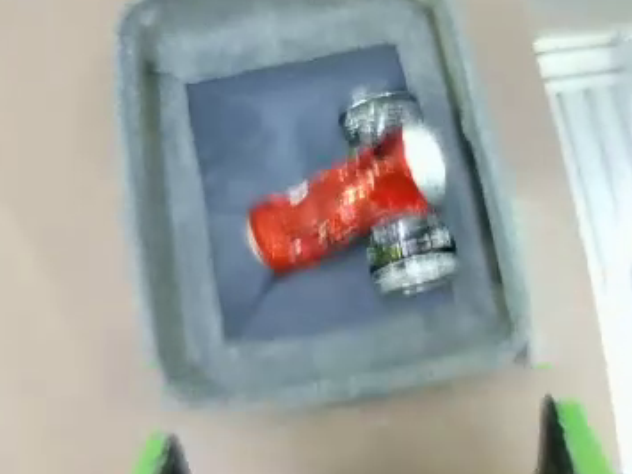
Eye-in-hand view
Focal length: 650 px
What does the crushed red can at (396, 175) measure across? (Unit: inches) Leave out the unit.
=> 1.7
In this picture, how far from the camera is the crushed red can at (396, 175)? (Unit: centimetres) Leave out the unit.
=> 38.5
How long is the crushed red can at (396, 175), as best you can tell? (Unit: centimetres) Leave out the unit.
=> 13.2
